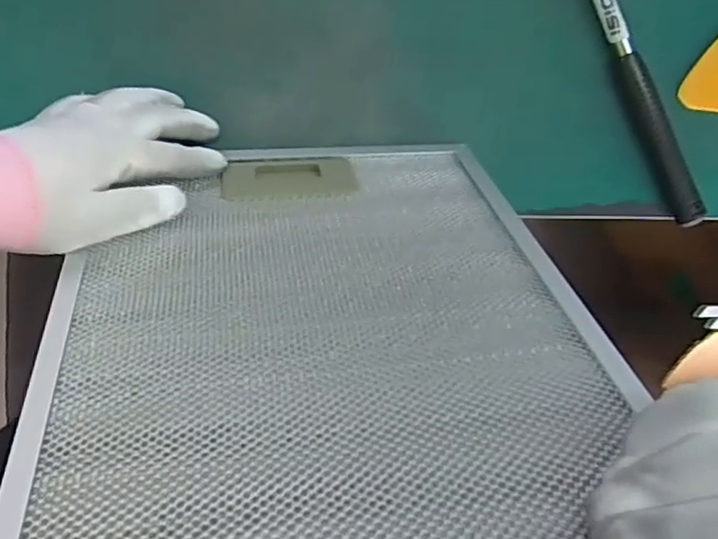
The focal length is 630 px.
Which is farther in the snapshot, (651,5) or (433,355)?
(651,5)

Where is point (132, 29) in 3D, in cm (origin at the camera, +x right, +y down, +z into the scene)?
(-15.7, -16.7, 41.8)

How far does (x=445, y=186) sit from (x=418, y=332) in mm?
135

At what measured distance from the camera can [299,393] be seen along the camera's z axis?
0.904 feet

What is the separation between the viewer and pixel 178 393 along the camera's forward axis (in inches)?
10.84

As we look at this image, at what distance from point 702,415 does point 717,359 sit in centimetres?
106.2

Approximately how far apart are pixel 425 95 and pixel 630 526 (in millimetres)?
323

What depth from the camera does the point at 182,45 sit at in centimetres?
42.8

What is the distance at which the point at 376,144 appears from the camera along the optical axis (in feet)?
1.492

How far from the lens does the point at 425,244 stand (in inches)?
14.09

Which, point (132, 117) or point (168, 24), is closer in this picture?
point (132, 117)

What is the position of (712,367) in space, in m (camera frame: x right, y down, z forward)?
(0.616, 0.168, 1.171)

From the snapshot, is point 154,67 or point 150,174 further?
point 154,67

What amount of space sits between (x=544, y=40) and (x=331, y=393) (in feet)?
1.053

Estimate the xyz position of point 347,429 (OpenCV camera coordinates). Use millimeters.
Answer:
(-5, 65, 263)

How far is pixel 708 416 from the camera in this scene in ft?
0.736

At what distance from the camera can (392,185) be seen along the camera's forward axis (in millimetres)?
406

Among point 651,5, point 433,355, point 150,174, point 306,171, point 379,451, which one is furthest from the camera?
point 651,5

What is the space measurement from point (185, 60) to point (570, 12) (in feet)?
0.916

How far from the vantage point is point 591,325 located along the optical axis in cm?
30.4

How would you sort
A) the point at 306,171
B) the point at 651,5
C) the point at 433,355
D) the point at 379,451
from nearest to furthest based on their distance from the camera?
1. the point at 379,451
2. the point at 433,355
3. the point at 306,171
4. the point at 651,5

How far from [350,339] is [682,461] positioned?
14.0 cm

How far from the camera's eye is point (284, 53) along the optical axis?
442 millimetres
